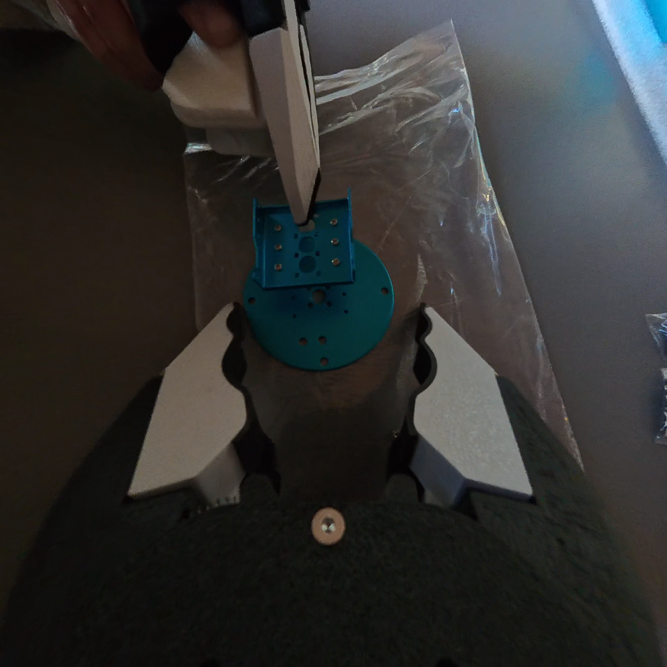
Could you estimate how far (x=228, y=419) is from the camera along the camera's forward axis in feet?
0.242

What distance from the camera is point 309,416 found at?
138 mm

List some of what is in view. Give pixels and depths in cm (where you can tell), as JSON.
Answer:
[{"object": "pale blue-white strip", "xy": [628, 57], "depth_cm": 19.1}, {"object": "blue U-shaped metal bracket", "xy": [306, 252], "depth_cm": 13.0}, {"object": "round teal perforated disc", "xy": [321, 328], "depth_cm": 14.5}, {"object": "clear plastic bag", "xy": [415, 173]}]

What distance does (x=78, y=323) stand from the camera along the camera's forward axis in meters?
0.147

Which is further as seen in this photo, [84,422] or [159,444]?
[84,422]

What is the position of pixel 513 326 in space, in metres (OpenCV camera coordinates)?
(0.096, -0.004, 0.150)

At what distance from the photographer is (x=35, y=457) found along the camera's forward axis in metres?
0.131

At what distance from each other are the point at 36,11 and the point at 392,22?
0.219 metres

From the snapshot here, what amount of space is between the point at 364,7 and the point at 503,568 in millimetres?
319

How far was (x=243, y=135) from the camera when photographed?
5.57 inches

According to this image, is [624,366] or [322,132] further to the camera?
[322,132]

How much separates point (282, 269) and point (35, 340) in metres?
0.135

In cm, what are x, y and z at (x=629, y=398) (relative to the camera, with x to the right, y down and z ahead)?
(15.0, 3.3, 14.2)

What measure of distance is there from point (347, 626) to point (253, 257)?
15.2 centimetres

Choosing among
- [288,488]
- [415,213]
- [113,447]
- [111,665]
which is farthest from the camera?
[415,213]

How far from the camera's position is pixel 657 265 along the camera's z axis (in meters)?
0.160

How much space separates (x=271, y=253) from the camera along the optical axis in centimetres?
13.2

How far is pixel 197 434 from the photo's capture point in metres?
0.070
